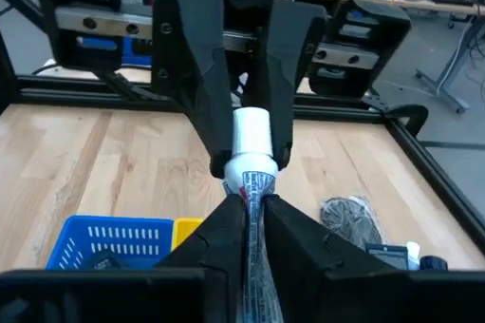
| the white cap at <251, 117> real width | 1.3 cm |
